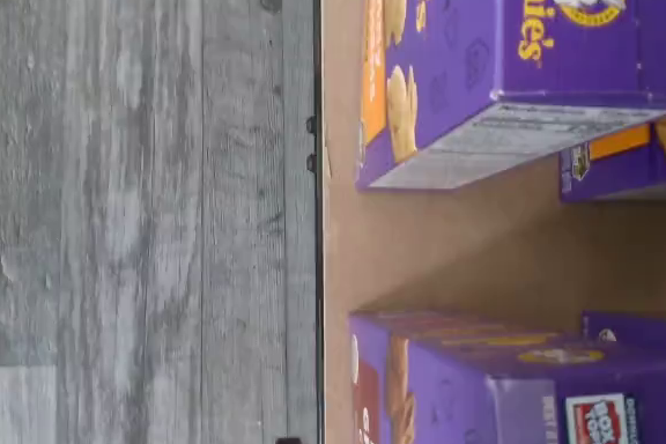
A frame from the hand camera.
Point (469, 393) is 187mm above the shelf.
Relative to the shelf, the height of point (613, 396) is 202mm.
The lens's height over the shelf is 342mm.
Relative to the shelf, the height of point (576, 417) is 202mm.
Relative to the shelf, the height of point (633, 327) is 48mm.
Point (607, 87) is 201mm above the shelf.
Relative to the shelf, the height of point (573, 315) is 0mm.
